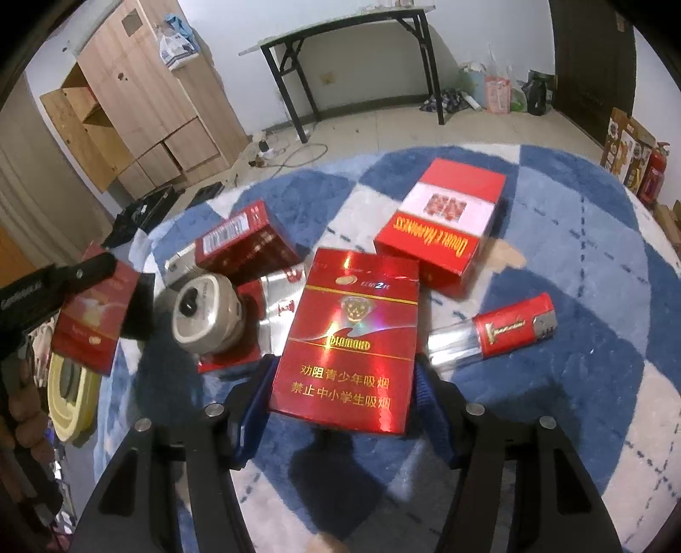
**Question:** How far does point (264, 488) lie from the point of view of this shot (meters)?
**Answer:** approx. 0.122 m

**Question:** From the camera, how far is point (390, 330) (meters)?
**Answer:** approx. 0.114 m

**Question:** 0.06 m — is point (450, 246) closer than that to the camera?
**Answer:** no

